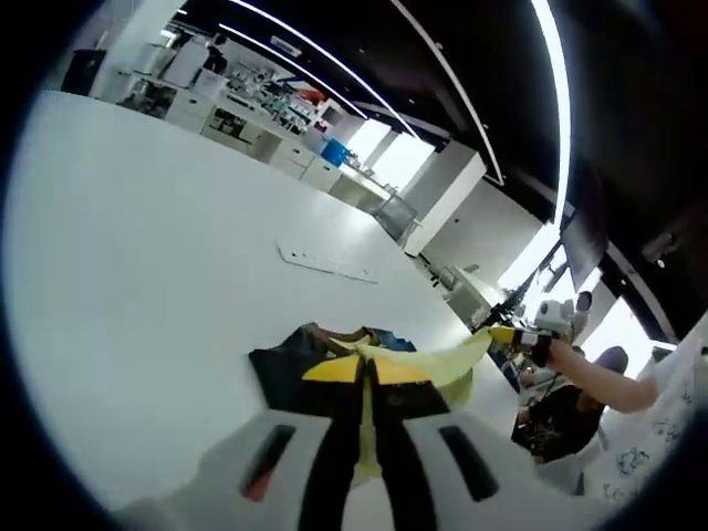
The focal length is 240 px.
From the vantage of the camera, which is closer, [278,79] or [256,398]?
[256,398]

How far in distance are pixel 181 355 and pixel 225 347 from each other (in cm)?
5.4

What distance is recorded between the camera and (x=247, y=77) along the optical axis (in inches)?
148.21

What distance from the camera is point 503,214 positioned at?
455.6 cm

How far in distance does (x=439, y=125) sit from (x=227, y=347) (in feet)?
18.081

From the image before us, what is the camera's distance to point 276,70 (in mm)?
4320

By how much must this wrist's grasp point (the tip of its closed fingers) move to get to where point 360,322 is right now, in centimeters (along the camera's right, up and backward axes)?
(-0.5, -7.1, -30.4)

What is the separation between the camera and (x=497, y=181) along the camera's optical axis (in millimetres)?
4691

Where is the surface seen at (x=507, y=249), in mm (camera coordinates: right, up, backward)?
(3112, 189, -4384)

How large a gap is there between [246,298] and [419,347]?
38.3 cm

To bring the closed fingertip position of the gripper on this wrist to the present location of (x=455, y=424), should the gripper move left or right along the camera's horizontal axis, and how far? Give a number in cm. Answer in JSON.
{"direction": "right", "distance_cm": 3.2}

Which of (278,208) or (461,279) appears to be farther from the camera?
(461,279)

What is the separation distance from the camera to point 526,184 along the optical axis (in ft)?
12.351

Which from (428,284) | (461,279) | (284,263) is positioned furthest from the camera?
(461,279)

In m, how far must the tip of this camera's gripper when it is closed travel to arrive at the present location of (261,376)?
0.158

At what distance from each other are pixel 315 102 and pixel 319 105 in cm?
17.4

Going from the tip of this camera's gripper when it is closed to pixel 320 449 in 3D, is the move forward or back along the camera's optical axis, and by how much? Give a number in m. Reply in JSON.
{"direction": "back", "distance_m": 0.077}

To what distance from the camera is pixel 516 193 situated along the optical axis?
4394 millimetres

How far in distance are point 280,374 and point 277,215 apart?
0.430 m

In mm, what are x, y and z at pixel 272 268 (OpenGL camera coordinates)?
(-160, -18, -384)

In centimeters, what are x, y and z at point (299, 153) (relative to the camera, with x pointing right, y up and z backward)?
(-66.1, 106.6, -213.1)

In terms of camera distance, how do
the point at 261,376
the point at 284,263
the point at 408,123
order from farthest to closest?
the point at 408,123 > the point at 284,263 > the point at 261,376

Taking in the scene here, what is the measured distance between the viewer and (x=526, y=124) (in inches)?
89.90

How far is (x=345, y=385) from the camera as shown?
8.7 centimetres

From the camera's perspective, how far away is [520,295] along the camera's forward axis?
0.904 m

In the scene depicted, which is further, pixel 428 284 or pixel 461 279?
pixel 461 279

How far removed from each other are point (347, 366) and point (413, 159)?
6.169 metres
